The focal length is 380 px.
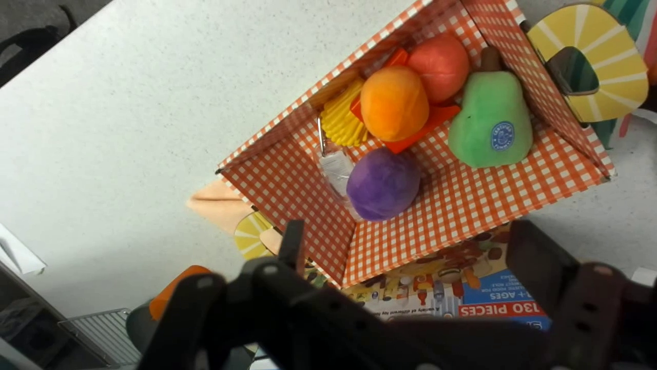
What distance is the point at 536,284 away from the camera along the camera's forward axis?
0.446ft

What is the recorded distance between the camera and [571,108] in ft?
0.808

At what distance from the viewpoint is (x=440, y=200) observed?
0.366 metres

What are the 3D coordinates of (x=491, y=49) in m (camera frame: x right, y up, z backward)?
(0.129, 0.110, -0.302)

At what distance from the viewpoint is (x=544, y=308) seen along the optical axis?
131mm

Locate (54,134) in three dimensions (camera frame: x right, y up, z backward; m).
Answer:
(-0.372, 0.069, -0.507)

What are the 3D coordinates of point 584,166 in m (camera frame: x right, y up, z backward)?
(0.187, 0.014, -0.277)

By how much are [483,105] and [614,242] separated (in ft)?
0.796

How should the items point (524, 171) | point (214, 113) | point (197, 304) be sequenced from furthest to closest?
point (214, 113)
point (524, 171)
point (197, 304)

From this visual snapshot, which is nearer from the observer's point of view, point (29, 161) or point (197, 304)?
point (197, 304)

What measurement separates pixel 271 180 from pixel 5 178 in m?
0.486

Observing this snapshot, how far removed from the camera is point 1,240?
0.692 meters

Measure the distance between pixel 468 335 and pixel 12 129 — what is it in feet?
2.123

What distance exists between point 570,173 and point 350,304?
0.262 meters

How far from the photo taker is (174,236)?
57.2 cm

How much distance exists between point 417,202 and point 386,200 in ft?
0.182

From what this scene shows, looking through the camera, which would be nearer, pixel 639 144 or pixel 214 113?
pixel 639 144

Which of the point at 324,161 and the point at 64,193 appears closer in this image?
the point at 324,161

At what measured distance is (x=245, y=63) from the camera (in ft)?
1.272

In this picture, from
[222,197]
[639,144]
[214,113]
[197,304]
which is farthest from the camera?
[222,197]

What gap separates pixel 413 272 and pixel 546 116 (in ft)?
0.624

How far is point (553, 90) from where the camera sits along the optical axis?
249 mm

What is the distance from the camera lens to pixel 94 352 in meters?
0.886
